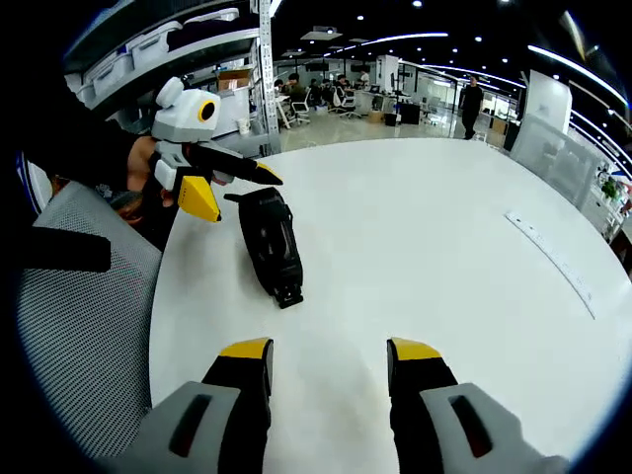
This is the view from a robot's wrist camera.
estimated depth of the point at (379,80)	412.0 cm
estimated depth of the point at (294,154)	51.0 cm
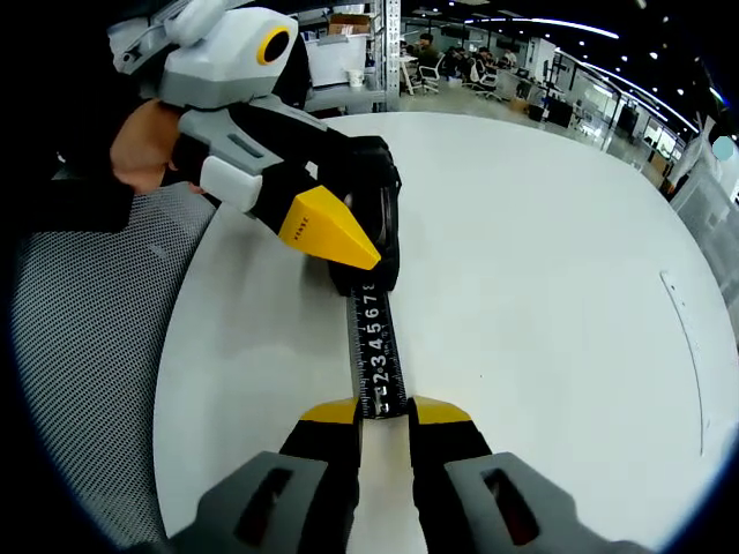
estimated depth of the point at (283,299)	16.8 cm
estimated depth of the point at (177,293)	19.4 cm
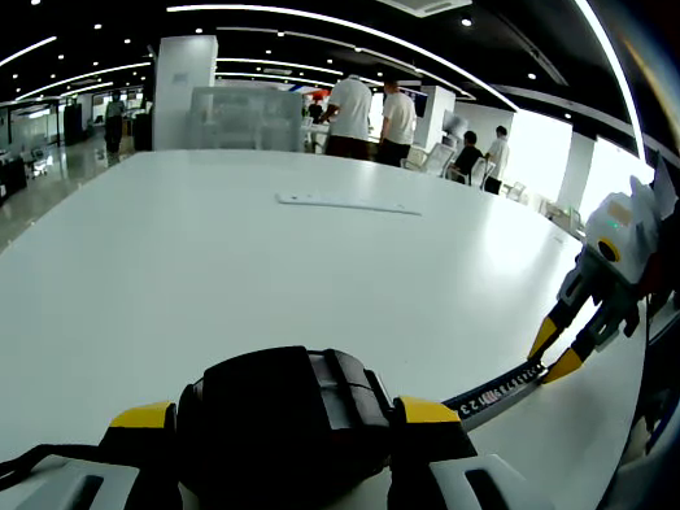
estimated depth of the point at (508,270)	41.1 cm
estimated depth of the point at (532,315)	30.1 cm
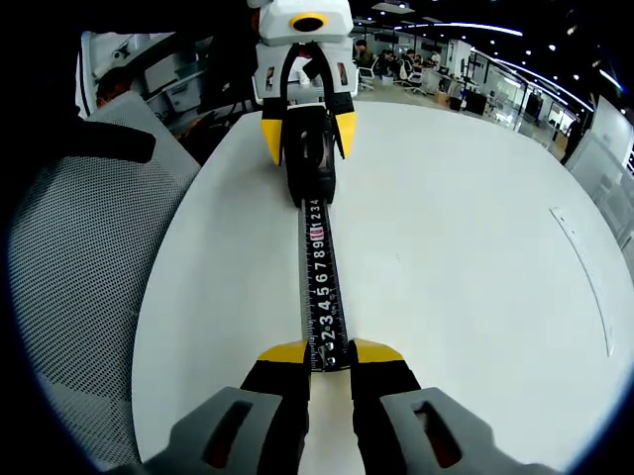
estimated depth of the point at (260,318)	13.9 cm
estimated depth of the point at (198,360)	11.6 cm
